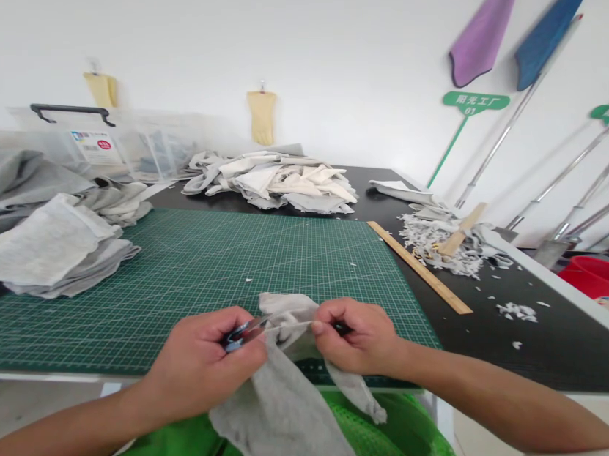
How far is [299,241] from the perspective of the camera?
0.511 metres

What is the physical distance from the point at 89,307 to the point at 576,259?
2492 millimetres

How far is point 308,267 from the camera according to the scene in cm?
43.1

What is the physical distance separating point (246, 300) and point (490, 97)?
1.550m

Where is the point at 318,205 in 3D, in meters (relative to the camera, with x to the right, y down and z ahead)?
(0.040, -0.088, 0.648)

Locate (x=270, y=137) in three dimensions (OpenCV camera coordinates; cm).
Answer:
(-17.8, -62.7, 116.1)

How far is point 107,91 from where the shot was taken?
100.4 centimetres

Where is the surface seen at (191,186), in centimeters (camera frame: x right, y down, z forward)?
(-36.6, -17.9, 72.7)

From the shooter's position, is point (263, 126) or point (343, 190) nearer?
point (343, 190)

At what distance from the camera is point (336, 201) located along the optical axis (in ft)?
2.203

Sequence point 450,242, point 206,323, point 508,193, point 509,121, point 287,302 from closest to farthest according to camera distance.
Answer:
1. point 206,323
2. point 287,302
3. point 450,242
4. point 509,121
5. point 508,193

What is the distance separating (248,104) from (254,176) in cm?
74.7

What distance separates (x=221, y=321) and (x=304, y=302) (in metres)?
0.102

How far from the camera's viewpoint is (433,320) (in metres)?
0.343

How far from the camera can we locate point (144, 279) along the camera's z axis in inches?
14.88

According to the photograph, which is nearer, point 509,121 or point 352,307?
point 352,307

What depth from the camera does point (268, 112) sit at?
1.078 metres

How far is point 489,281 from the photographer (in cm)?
44.5

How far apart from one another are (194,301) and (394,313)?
0.303 metres

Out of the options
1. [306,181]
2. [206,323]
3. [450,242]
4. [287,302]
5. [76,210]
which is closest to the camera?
[206,323]

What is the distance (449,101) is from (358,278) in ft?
4.179

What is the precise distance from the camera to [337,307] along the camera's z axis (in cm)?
20.4

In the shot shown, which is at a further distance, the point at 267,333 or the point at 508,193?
the point at 508,193
